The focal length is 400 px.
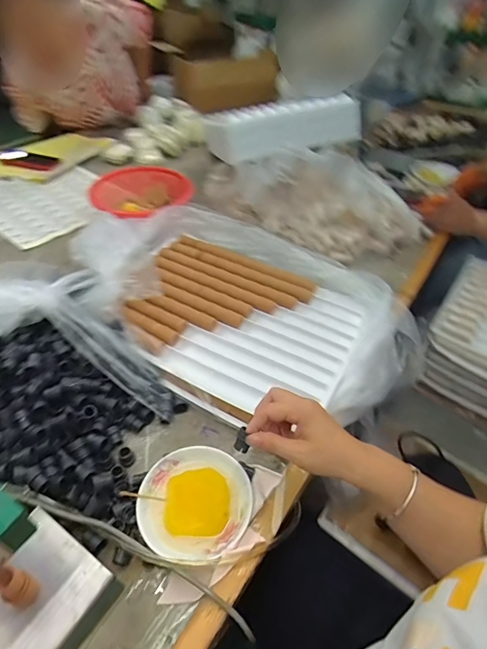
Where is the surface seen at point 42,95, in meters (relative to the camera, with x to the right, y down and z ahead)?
(-0.634, -0.720, 1.259)

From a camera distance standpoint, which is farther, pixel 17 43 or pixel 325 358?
pixel 17 43

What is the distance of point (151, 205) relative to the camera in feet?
3.231

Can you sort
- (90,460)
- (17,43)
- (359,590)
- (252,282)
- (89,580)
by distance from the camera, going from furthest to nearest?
(17,43) → (252,282) → (359,590) → (90,460) → (89,580)

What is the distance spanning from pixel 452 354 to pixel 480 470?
30.6 centimetres

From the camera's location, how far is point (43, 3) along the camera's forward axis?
103.2 centimetres

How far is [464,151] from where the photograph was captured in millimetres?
1323

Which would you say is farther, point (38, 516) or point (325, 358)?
point (325, 358)

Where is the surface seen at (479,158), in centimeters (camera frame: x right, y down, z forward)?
(75.2, -53.0, 127.2)

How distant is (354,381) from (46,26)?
4.014 ft

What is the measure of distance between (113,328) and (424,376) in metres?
0.670

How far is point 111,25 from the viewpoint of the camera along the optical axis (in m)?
1.141

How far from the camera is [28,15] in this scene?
1.058m

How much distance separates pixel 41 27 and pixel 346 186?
939 millimetres

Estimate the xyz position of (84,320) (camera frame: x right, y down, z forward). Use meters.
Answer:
(-0.230, -0.006, 0.577)

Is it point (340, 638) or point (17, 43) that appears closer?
point (340, 638)

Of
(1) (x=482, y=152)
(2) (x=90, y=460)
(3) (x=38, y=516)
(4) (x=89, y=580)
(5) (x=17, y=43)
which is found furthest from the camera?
(1) (x=482, y=152)

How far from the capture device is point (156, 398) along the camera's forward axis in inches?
22.42

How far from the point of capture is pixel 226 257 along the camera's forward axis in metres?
0.791

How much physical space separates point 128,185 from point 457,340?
85.0 centimetres

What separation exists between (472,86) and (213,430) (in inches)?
68.45

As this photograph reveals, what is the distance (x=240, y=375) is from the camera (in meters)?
0.602

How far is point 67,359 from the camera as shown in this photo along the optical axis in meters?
0.574
